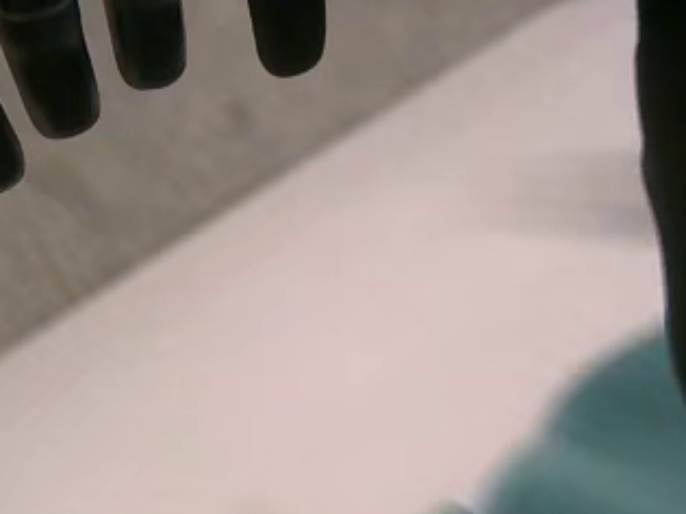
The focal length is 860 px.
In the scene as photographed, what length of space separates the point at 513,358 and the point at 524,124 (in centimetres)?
32.1

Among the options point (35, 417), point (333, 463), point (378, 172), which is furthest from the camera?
point (378, 172)

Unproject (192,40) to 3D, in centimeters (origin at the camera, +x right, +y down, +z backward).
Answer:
(-13.5, -19.1, -77.3)

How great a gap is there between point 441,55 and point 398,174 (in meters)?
0.270

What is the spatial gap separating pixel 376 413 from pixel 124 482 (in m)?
0.146

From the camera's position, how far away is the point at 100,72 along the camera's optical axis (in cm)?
72.4

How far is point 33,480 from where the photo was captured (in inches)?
19.36

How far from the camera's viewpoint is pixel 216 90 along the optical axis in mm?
790

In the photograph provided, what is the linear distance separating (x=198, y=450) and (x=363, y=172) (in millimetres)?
362

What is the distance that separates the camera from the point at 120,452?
1.581 feet

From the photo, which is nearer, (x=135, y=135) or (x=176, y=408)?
(x=176, y=408)

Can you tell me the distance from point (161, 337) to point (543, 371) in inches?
11.98

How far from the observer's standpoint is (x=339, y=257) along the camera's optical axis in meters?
0.609

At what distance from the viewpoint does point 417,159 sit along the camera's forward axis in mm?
723

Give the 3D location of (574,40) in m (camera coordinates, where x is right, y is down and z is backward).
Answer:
(0.217, -0.203, -0.840)

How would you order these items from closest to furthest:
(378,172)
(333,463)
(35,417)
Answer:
1. (333,463)
2. (35,417)
3. (378,172)

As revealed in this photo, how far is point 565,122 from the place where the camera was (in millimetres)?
661

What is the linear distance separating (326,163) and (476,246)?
30.5cm

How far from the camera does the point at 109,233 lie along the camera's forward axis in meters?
0.746

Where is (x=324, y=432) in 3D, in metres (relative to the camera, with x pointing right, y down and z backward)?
(-0.009, 0.088, -0.423)

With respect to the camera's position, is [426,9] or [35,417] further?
[426,9]

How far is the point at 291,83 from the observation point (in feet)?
2.737
